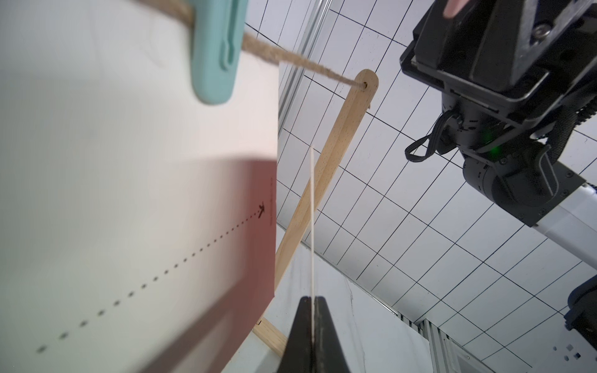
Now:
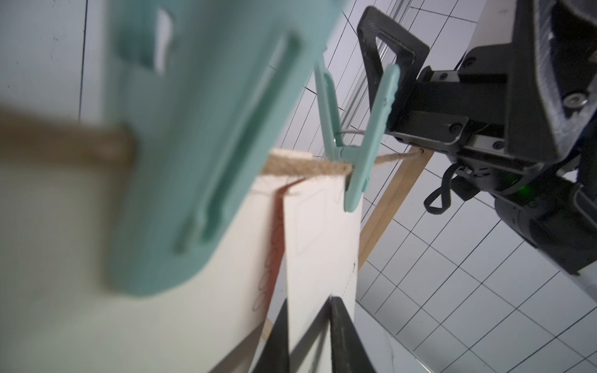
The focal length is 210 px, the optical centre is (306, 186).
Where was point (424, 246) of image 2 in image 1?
[380, 197]
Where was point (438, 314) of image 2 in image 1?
[392, 257]
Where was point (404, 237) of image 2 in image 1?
[361, 191]
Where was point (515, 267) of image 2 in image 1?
[455, 208]
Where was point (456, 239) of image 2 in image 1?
[407, 187]
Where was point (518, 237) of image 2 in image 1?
[459, 180]
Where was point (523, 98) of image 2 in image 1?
moved
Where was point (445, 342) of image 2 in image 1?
[397, 279]
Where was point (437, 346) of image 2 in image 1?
[391, 284]
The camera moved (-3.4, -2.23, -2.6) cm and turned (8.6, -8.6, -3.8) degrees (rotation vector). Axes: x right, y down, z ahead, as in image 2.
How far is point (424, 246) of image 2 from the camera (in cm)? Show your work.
Match in image 1: (380, 197)
Lens distortion: small
With the camera's turn undone = (380, 197) rotated by (-8.6, 8.6, 3.8) degrees = (418, 238)
Disparity in y = 238 - 246 = -8 px, too small to triangulate
Estimated depth ~ 58.6 cm
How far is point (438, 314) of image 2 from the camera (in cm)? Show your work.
Match in image 1: (392, 257)
Lens distortion: small, but non-square pixels can throw off triangulation
Estimated depth ~ 58.5 cm
